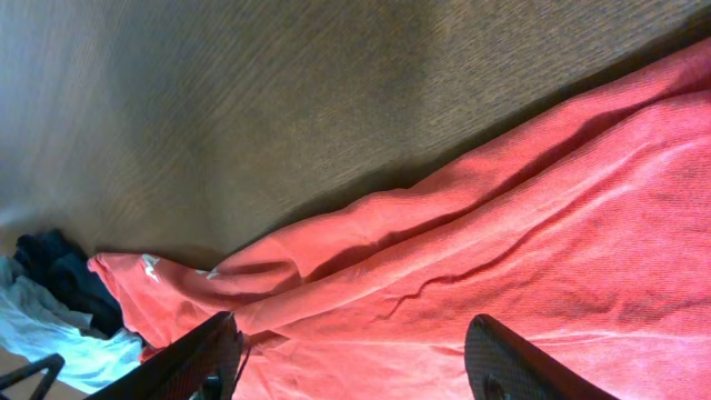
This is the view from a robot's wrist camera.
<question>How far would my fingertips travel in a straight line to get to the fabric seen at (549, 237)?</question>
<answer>4.0 inches in a straight line.</answer>
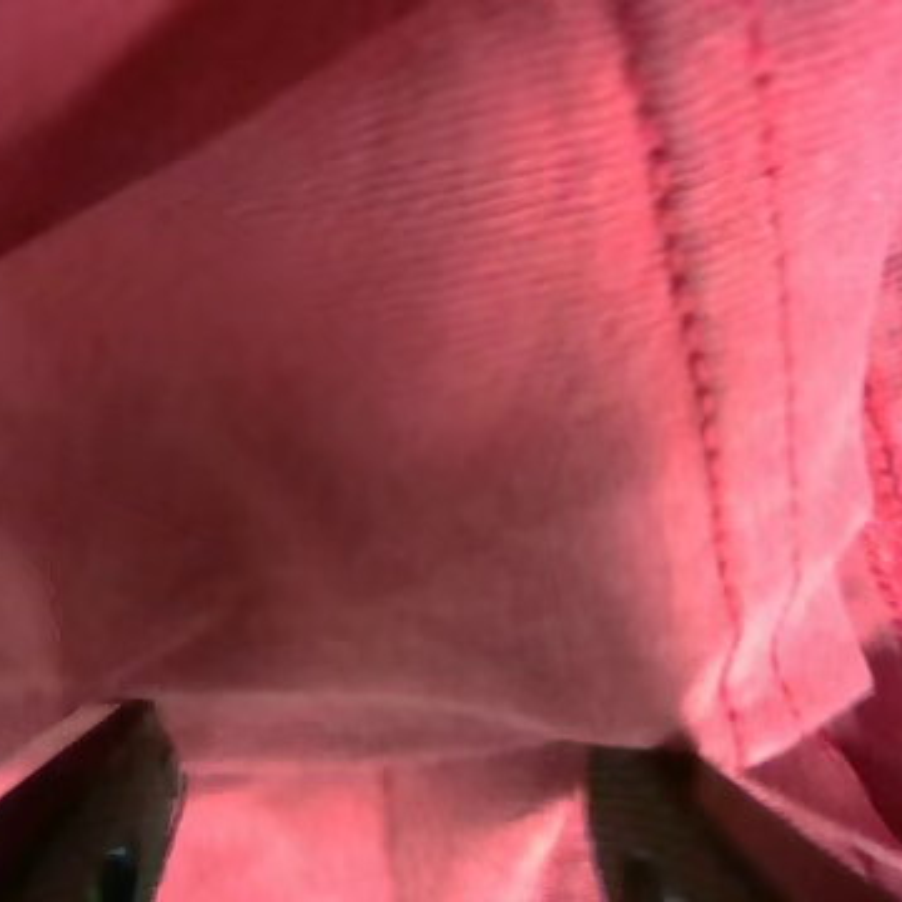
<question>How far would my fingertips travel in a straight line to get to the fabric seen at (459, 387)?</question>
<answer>1.9 inches in a straight line.</answer>
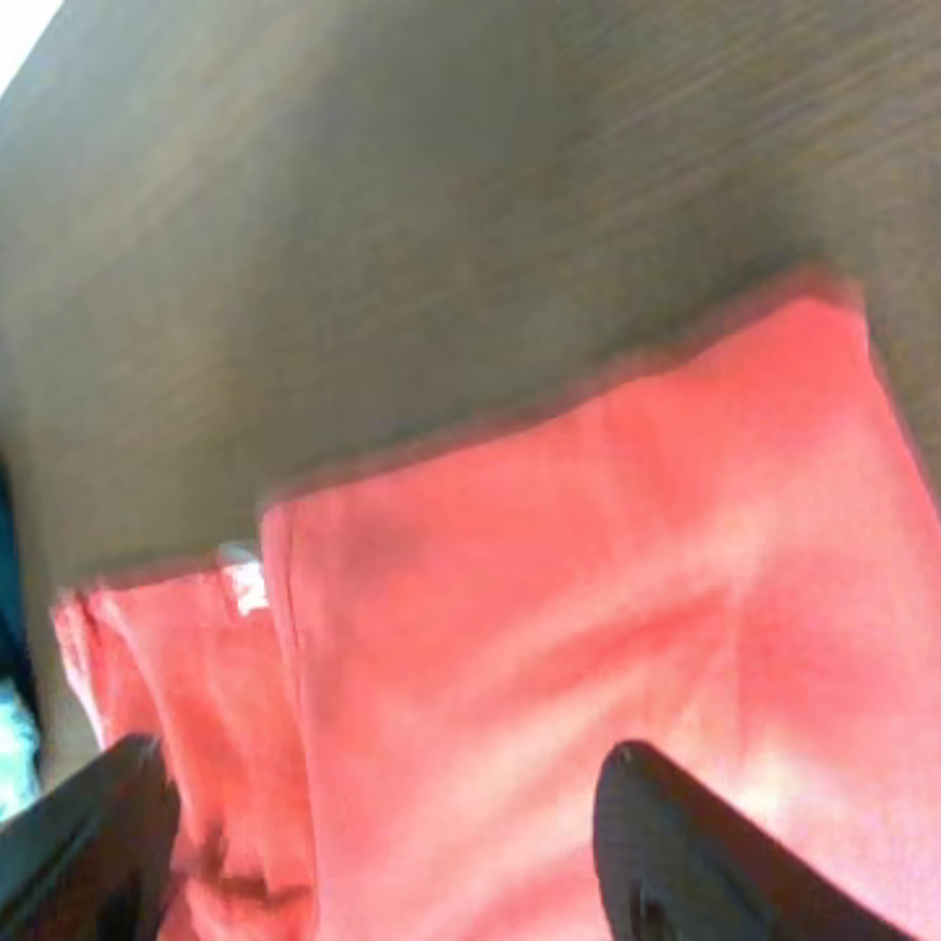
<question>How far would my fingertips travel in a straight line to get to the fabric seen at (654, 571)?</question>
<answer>5.7 inches in a straight line.</answer>
